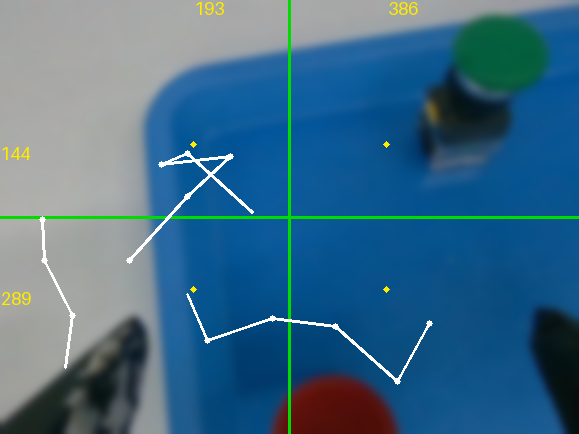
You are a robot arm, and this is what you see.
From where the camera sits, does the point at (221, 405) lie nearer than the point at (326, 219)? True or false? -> True.
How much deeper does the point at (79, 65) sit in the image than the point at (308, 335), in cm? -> ~7.5 cm.
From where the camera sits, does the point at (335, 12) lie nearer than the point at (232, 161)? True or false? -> False.
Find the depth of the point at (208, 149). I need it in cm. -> ~25.4 cm.
